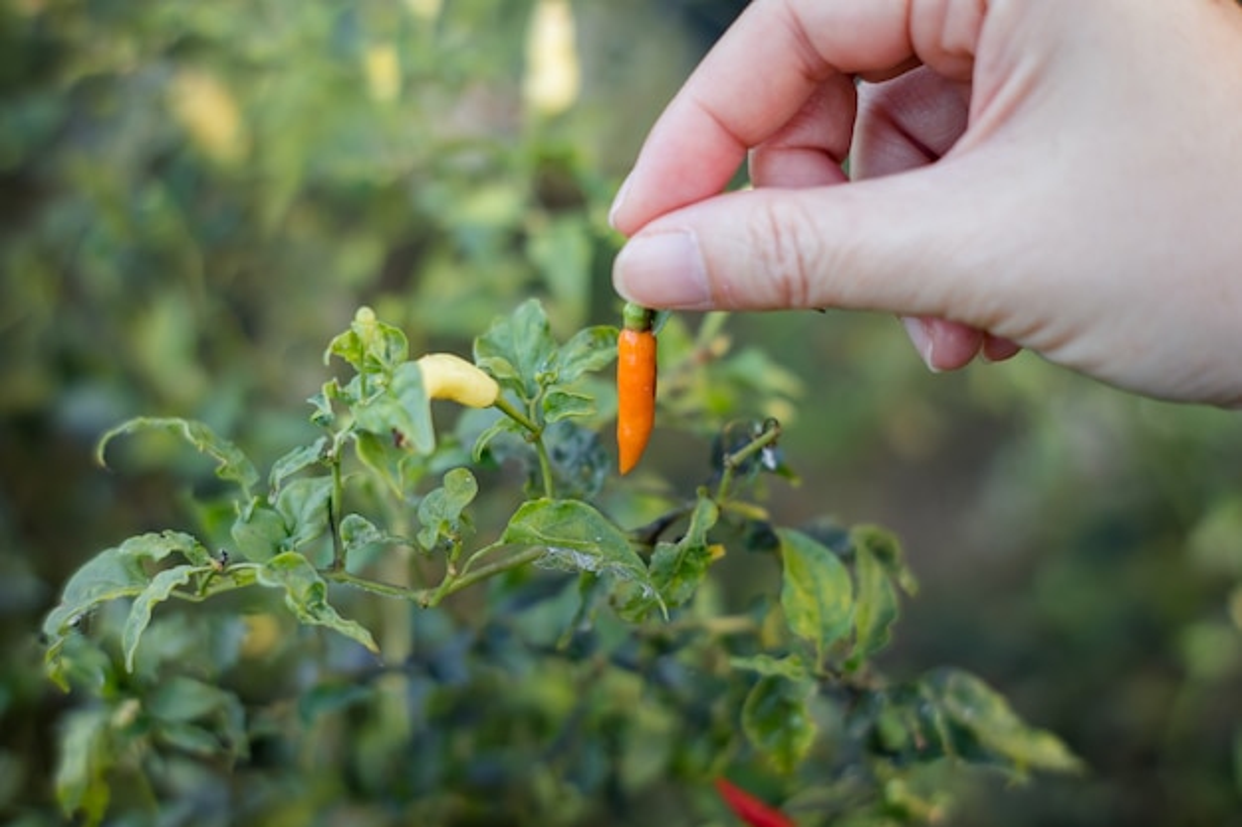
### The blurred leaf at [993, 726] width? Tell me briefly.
The blurred leaf at [993, 726] has a width of 13 mm.

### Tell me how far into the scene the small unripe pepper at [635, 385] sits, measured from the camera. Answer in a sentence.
The image puts the small unripe pepper at [635, 385] at a depth of 378 mm.

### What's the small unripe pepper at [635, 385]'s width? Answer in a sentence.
The width across the small unripe pepper at [635, 385] works out to 6 mm.

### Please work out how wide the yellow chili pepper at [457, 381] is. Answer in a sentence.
A gripper closing on the yellow chili pepper at [457, 381] needs an opening of about 7 mm.

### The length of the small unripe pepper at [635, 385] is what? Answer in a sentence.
Taking its longest dimension, the small unripe pepper at [635, 385] measures about 29 mm.

